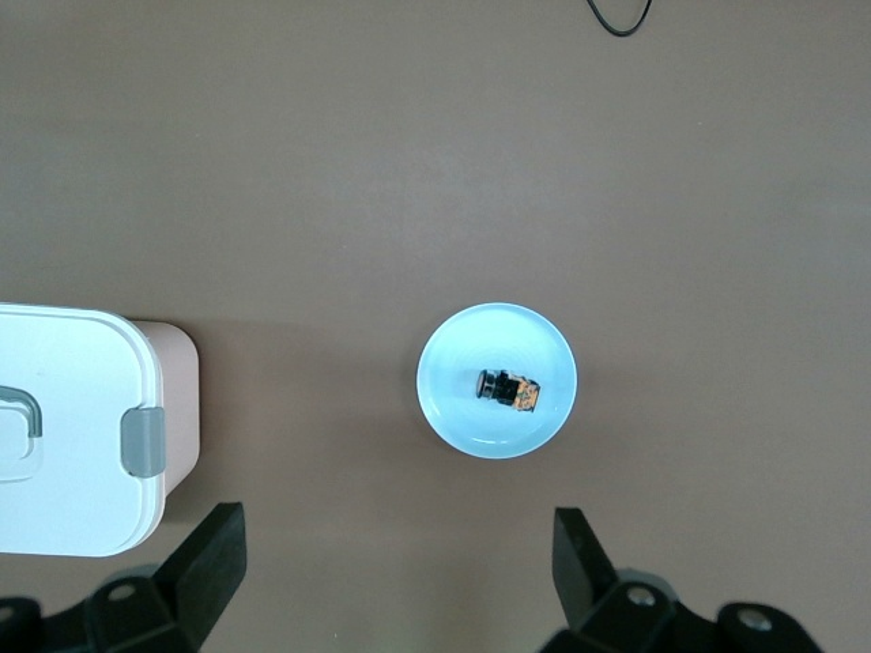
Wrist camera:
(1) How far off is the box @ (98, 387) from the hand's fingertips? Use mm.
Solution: About 433 mm straight-line.
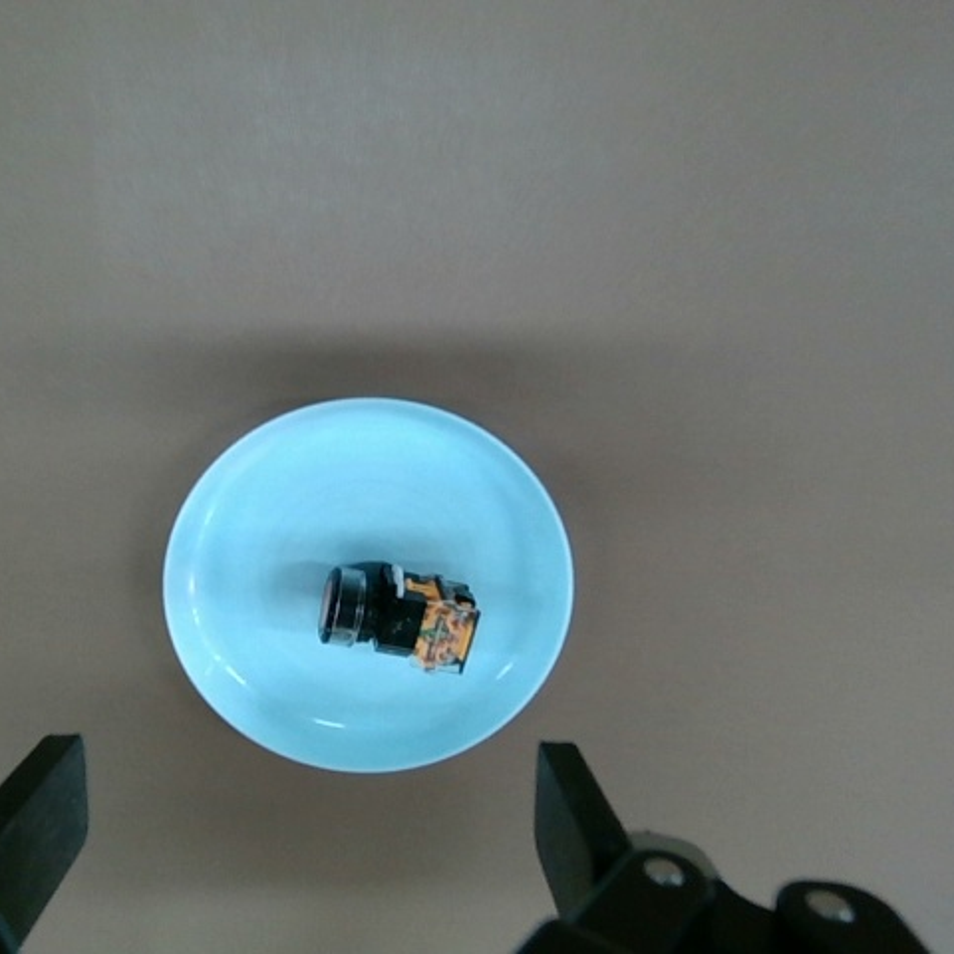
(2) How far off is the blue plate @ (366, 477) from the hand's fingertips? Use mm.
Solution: About 190 mm straight-line.
